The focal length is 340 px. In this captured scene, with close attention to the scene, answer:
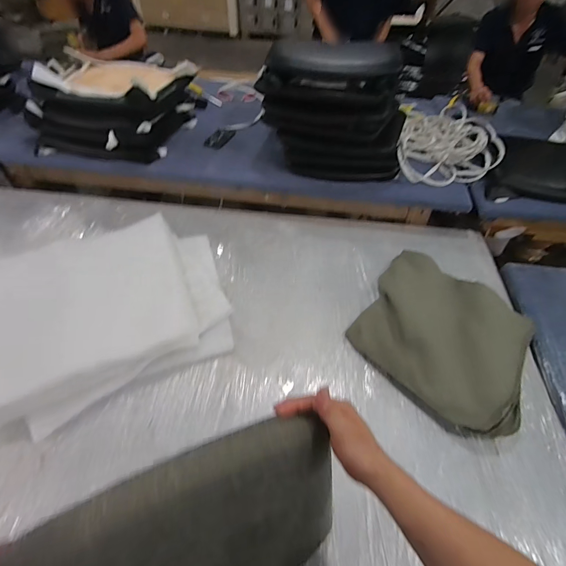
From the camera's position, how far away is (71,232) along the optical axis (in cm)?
129.3

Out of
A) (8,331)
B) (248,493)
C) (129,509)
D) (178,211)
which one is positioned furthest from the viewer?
(178,211)

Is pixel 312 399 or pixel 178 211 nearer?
pixel 312 399

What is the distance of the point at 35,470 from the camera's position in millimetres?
773

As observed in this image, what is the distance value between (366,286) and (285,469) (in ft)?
2.454

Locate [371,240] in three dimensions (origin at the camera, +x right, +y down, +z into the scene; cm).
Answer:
(33.9, -16.4, 128.8)

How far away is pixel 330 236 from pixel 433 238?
40.1 cm

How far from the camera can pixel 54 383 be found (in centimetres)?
87.1

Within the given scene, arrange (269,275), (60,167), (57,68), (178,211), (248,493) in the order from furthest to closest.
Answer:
(57,68)
(60,167)
(178,211)
(269,275)
(248,493)

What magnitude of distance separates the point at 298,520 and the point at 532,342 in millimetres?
842

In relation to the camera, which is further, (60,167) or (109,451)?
(60,167)

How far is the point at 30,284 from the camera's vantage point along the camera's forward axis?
1.016m

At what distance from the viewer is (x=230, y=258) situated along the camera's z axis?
46.69 inches

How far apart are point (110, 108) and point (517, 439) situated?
1.602m

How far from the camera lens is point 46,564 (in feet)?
1.232

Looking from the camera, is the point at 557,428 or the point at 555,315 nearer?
the point at 557,428

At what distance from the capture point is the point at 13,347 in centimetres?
89.8

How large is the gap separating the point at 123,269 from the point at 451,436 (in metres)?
1.012

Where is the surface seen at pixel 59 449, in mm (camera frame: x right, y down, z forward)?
(-497, 370, 801)

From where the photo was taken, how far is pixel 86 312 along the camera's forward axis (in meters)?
0.983

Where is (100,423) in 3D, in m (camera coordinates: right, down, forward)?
(-0.427, 0.331, 0.841)

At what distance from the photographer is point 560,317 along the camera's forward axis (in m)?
1.000

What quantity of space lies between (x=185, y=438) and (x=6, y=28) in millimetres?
1949
